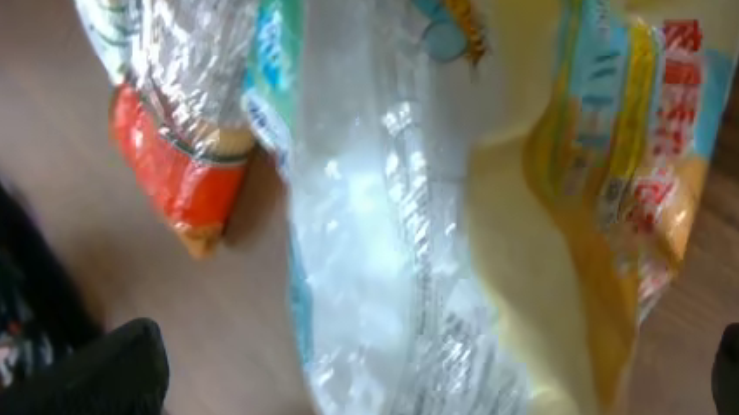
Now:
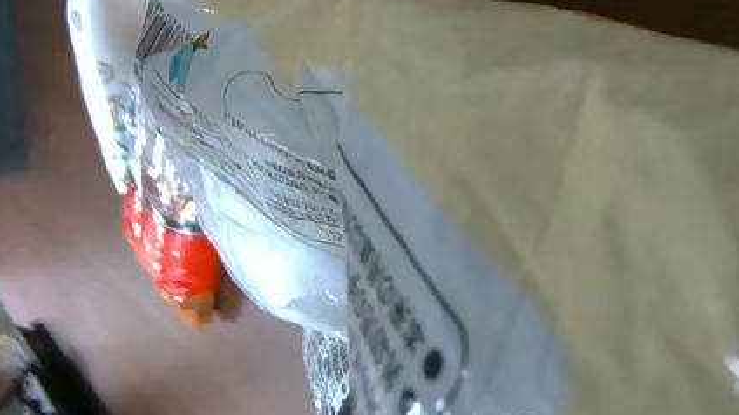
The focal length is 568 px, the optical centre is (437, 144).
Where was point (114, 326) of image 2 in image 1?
[69, 187]
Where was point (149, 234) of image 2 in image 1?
[140, 140]
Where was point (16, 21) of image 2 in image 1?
out of view
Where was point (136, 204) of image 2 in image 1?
[125, 100]
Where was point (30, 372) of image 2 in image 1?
out of view
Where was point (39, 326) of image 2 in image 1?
out of view
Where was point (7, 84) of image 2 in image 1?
out of view
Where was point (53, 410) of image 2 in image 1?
out of view
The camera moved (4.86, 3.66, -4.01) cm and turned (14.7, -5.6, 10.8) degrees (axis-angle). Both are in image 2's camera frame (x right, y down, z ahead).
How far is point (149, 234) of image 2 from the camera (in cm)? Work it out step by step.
In image 1: (140, 140)
Lens distortion: small
With the camera's turn undone = (140, 140) rotated by (-14.7, 5.6, -10.8) degrees = (215, 336)
Parallax in y = 336 − 234 = 102 px
Pixels from centre = 336 − 144 = 192 px
Depth = (focal length × move down − pixels from centre × move ahead) / parallax = (568 × 3.66 − 192 × (-4.01)) / 102 = (2078.88 − (-769.92)) / 102 = 2848.8 / 102 = 27.9 cm
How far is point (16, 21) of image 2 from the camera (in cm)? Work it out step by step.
In image 1: out of view, so can't triangulate
Estimated depth ≈ 58.1 cm
